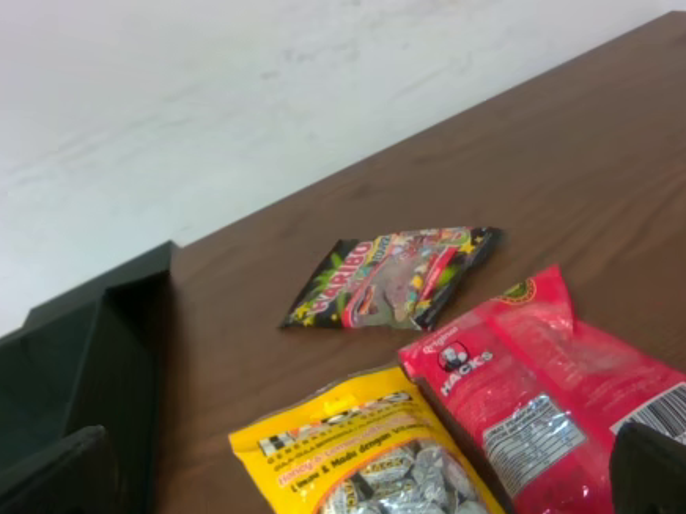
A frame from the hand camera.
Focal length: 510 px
Ignoring sideways offset, the yellow packet located at (372, 488) is ahead of the fingertips along the gripper's axis by ten centimetres.
Relative to where the gripper currently aims, the yellow packet located at (372, 488) lies one centimetre right and eleven centimetres down.
